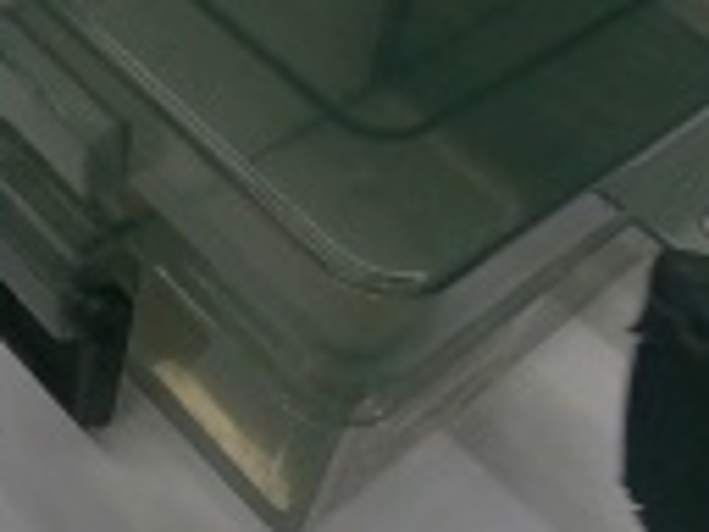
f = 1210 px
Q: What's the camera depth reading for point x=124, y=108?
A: About 10.8 centimeters.
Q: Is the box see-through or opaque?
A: See-through
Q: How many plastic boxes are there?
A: One
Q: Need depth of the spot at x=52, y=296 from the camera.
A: About 12.2 centimeters.
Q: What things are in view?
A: A clear, greenish plastic box with a rounded corner, a grey and black part on the left, a dark rough-edged object on the right, and a pale surface.
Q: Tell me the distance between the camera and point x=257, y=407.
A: About 12.2 centimeters.
